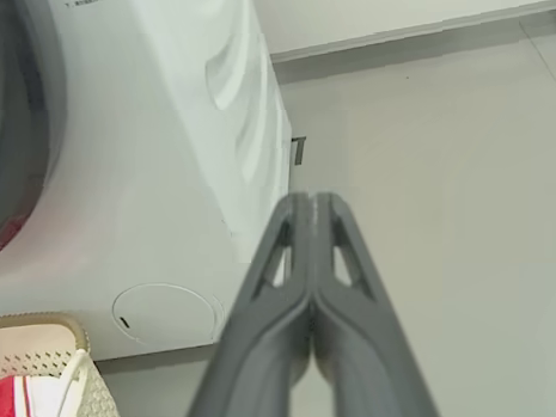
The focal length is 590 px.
* **farther from lens, the spot at (329, 141) or the spot at (176, 396):** the spot at (329, 141)
* **depth separation the spot at (532, 405) to the spot at (17, 311):** 4 inches
* **proximity winner the spot at (203, 72) vs the spot at (414, 164):** the spot at (203, 72)
* **the spot at (232, 238) z distance from camera:** 22 inches
* **true distance the spot at (232, 238) to the spot at (17, 311):** 10 inches
* **the spot at (176, 396) → the spot at (532, 405) length:** 14 inches
